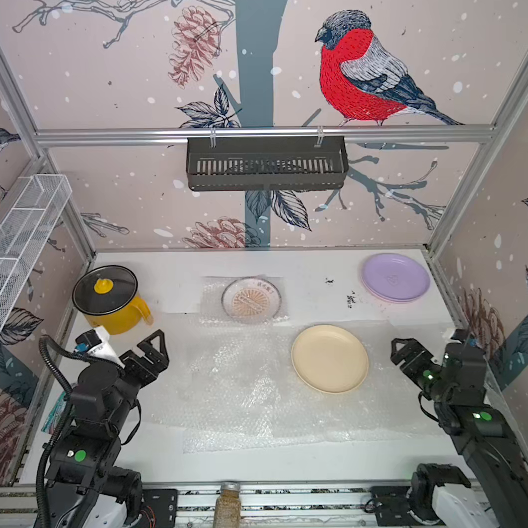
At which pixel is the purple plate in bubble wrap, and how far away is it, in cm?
(392, 277), 113.9 cm
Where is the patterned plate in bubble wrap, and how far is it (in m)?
(244, 300), 1.090 m
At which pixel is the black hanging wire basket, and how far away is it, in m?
(228, 167), 1.080 m
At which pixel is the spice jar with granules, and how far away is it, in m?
(225, 522), 0.691 m
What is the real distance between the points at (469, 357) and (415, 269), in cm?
59.3
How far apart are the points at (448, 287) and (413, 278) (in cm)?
15.2
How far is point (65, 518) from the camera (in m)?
0.472
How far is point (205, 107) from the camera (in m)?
0.927
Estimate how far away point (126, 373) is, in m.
0.640
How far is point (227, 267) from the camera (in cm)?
118.2
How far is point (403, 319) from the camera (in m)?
1.058
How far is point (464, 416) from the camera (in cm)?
56.8
